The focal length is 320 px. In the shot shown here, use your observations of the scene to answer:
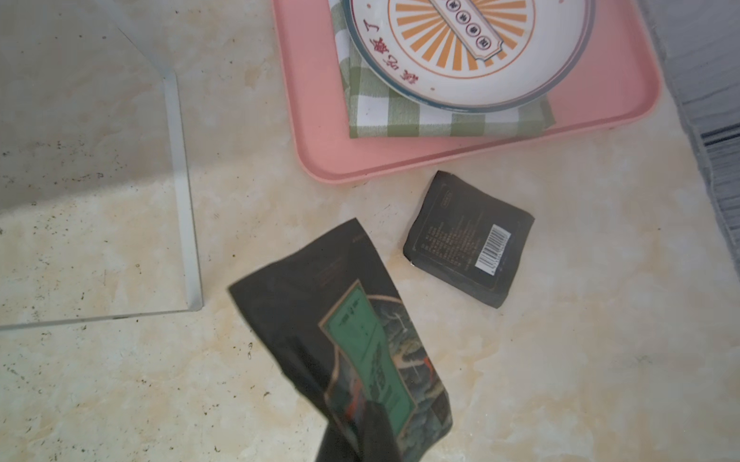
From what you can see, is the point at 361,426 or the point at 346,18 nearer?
the point at 361,426

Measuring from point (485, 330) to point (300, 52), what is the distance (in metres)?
0.265

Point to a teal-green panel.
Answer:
[353,347]

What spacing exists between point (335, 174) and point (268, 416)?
18.1cm

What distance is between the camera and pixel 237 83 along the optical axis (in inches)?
10.90

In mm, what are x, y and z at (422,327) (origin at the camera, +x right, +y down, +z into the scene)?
(39, 70, 245)

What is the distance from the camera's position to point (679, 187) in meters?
0.263

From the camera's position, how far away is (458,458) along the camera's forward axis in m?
0.231

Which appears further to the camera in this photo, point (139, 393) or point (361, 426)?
point (139, 393)

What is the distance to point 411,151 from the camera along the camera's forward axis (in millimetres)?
266

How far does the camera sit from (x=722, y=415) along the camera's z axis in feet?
0.778

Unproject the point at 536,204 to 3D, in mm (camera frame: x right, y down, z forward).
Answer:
(134, -20, 262)

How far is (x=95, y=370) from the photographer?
0.786 ft

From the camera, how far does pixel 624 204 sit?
0.262 metres

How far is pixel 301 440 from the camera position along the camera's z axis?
0.763 ft

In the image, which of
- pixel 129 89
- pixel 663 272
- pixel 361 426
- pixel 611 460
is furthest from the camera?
pixel 129 89

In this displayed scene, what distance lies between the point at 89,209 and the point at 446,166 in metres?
0.302

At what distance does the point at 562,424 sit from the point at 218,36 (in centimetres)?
40.7
